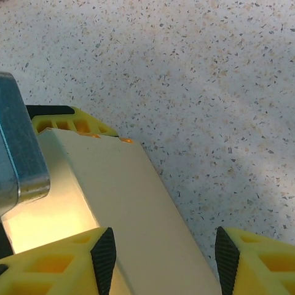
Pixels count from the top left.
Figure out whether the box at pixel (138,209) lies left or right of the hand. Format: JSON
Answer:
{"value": "left"}
